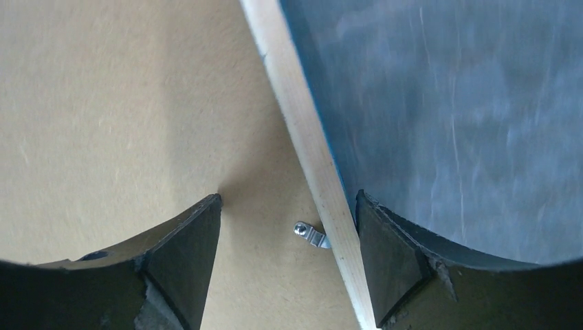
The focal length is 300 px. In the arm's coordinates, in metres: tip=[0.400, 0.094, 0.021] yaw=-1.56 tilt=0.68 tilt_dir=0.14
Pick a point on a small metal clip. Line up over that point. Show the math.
Small metal clip: pixel (304, 230)
Where the gripper would land: (288, 193)
Gap right in the image ≈ 0.009 m
Gap up in the image ≈ -0.020 m
Image right, in the arm's axes = (cos(yaw), sin(yaw)) = (cos(-1.56), sin(-1.56)) = (0.011, -1.000)
Image up, in the arm's axes = (-sin(yaw), cos(yaw)) = (1.000, 0.011)
Move = gap right × image right + gap up × image up = 0.009 × (0.011, -1.000) + (-0.020) × (1.000, 0.011) = (-0.020, -0.009) m
Goal = tip + move = (0.400, 0.094) + (-0.020, -0.009) = (0.380, 0.085) m
Distance to move = √((-0.020)² + (-0.009)²) = 0.022 m
Lined up before the move (within 0.02 m)? 0.022 ≥ 0.02, so no
